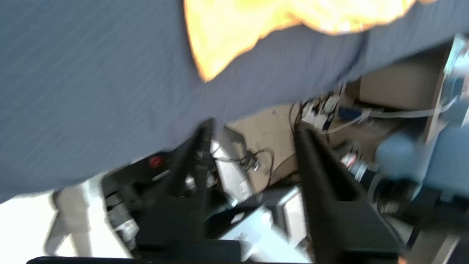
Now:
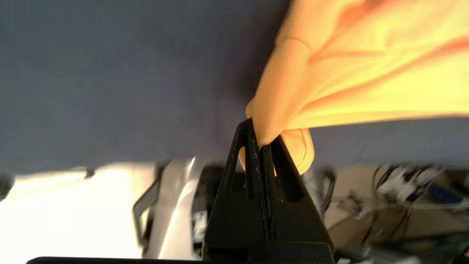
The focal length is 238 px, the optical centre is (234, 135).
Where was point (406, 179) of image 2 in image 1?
[315, 112]
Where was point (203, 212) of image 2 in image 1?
[127, 219]
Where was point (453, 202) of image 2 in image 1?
[356, 116]
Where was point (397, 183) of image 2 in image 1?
[310, 118]
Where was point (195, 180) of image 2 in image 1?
[98, 195]
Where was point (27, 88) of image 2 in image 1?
out of view
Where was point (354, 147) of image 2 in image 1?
[163, 131]
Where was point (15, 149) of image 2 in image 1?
out of view
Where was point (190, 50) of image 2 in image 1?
out of view
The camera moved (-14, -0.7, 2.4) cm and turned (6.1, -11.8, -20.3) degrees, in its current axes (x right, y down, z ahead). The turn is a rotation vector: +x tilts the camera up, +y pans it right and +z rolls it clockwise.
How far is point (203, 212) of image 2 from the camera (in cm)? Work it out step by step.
Same point in image 1: (127, 219)
Lens distortion: small
Without the rotation = (127, 219) rotated by (-6.1, 11.8, 20.3) degrees = (153, 207)
Shift in x = 153 - 203 = -50 px
Pixels from centre = 153 - 234 = -81 px
Depth = (focal length × move right - pixels from centre × move ahead) / shift = (238 × (-14) - (-81) × 2.4) / (-50) = (-3332 - (-194.4)) / (-50) = -3137.6 / (-50) = 62.8 cm
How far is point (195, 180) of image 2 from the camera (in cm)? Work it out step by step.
Same point in image 1: (98, 195)
Lens distortion: small
Without the rotation = (98, 195) rotated by (-6.1, 11.8, 20.3) degrees = (139, 176)
Shift in x = 139 - 195 = -56 px
Pixels from centre = 139 - 234 = -95 px
Depth = (focal length × move right - pixels from centre × move ahead) / shift = (238 × (-14) - (-95) × 2.4) / (-56) = (-3332 - (-228)) / (-56) = -3104 / (-56) = 55.4 cm
